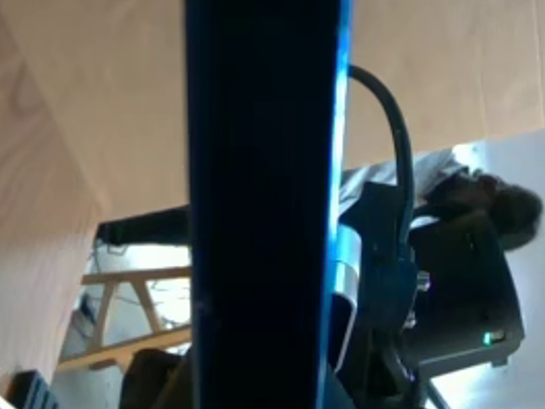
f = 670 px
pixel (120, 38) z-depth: 86.4 centimeters
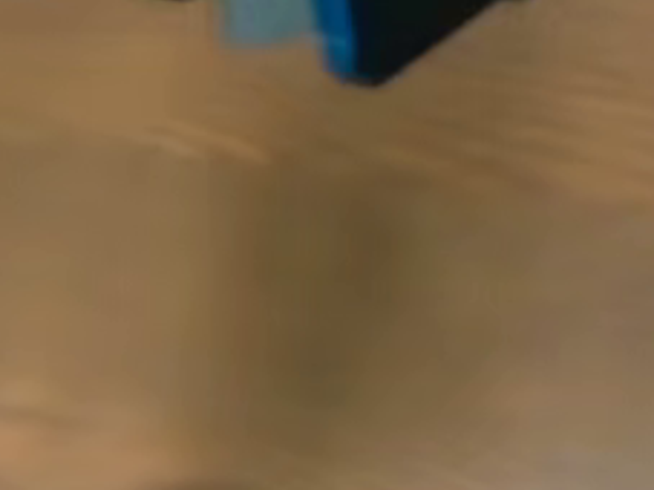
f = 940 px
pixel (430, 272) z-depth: 48.1 centimeters
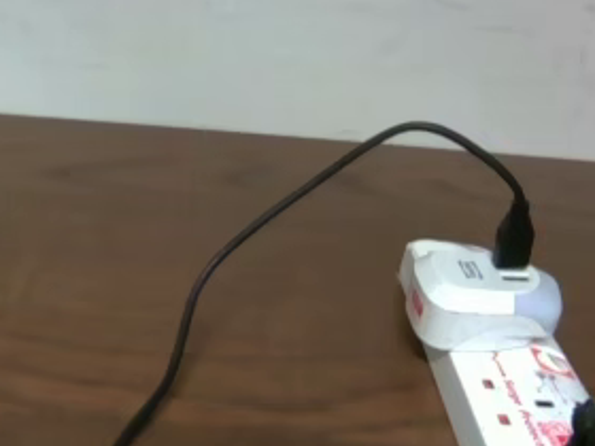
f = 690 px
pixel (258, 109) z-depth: 60.4 centimeters
